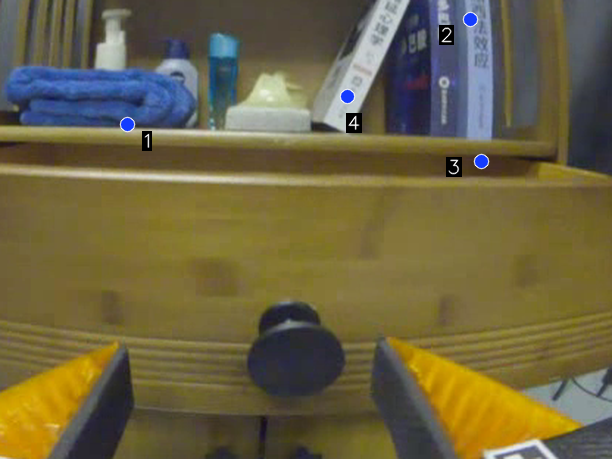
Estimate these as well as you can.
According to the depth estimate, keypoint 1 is 0.403 meters from the camera.
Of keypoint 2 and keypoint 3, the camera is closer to keypoint 3.
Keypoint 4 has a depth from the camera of 0.551 meters.
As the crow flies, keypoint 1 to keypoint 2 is 0.403 meters.
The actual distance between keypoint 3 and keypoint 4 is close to 0.206 meters.
